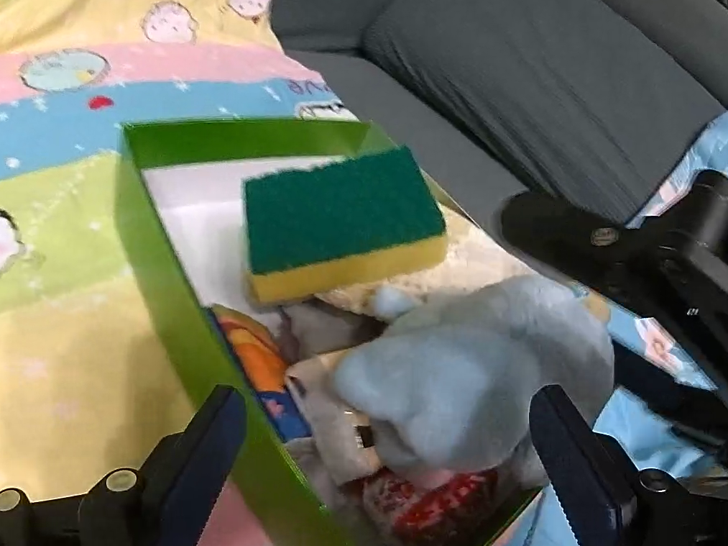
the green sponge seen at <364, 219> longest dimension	3.5 inches.
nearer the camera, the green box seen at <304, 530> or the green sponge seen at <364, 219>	The green box.
